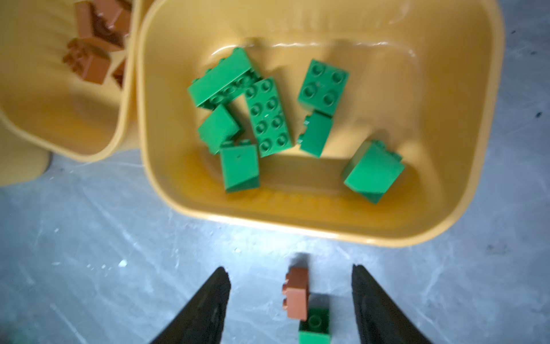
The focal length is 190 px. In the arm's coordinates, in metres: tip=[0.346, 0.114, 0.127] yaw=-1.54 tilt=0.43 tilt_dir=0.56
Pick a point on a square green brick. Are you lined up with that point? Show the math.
Square green brick: at (325, 80)
Going straight down, the gripper lands at: (299, 231)
Gap right in the picture ≈ 0.016 m
Gap up in the picture ≈ 0.106 m
Picture right, in the arm's axes = (cos(yaw), sin(yaw)) = (cos(-1.54), sin(-1.54)) = (0.031, -1.000)
Picture up, in the arm's axes = (-sin(yaw), cos(yaw)) = (1.000, 0.031)
Move = gap right × picture right + gap up × picture up = 0.016 × (0.031, -1.000) + 0.106 × (1.000, 0.031) = (0.106, -0.013) m
New position = tip + move = (0.346, 0.114) + (0.106, -0.013) = (0.452, 0.101) m
Length of the move = √(0.106² + (-0.013)²) = 0.107 m
Lined up (within 0.02 m)? 0.107 ≥ 0.02, so no
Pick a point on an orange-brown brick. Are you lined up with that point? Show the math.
Orange-brown brick: at (296, 283)
Going straight down, the gripper lands at: (299, 231)
Gap right in the picture ≈ -0.008 m
Gap up in the picture ≈ -0.070 m
Picture right, in the arm's axes = (cos(yaw), sin(yaw)) = (cos(-1.54), sin(-1.54)) = (0.031, -1.000)
Picture up, in the arm's axes = (-sin(yaw), cos(yaw)) = (1.000, 0.031)
Move = gap right × picture right + gap up × picture up = -0.008 × (0.031, -1.000) + (-0.070) × (1.000, 0.031) = (-0.070, 0.006) m
New position = tip + move = (0.346, 0.114) + (-0.070, 0.006) = (0.276, 0.120) m
Length of the move = √((-0.070)² + 0.006²) = 0.070 m
Lined up (within 0.02 m)? 0.070 ≥ 0.02, so no
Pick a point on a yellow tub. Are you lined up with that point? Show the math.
Yellow tub: at (419, 52)
Going straight down, the gripper lands at: (299, 231)
Gap right in the picture ≈ 0.092 m
Gap up in the picture ≈ 0.132 m
Picture right, in the arm's axes = (cos(yaw), sin(yaw)) = (cos(-1.54), sin(-1.54)) = (0.031, -1.000)
Picture up, in the arm's axes = (-sin(yaw), cos(yaw)) = (1.000, 0.031)
Move = gap right × picture right + gap up × picture up = 0.092 × (0.031, -1.000) + 0.132 × (1.000, 0.031) = (0.135, -0.088) m
New position = tip + move = (0.346, 0.114) + (0.135, -0.088) = (0.481, 0.026) m
Length of the move = √(0.135² + (-0.088)²) = 0.161 m
Lined up (within 0.02 m)? 0.161 ≥ 0.02, so no
